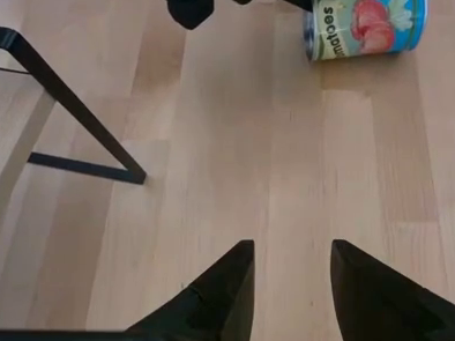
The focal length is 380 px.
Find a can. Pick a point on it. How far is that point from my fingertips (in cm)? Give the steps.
Where the fingertips would meet: pixel (290, 254), depth ≈ 11.0 cm
Can: pixel (366, 22), depth ≈ 32.1 cm
Forward = object depth - fingertip depth = 32.1 - 11.0 = 21.1 cm
Right of the fingertips ≈ 8.5 cm
Down from the fingertips ≈ -16.2 cm
Straight-line distance = √(forward² + right² + down²) = √(21.1² + 8.5² + (-16.2)²) = 27.9 cm
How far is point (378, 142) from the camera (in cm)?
33.9
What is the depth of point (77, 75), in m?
0.39
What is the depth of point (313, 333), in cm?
28.2
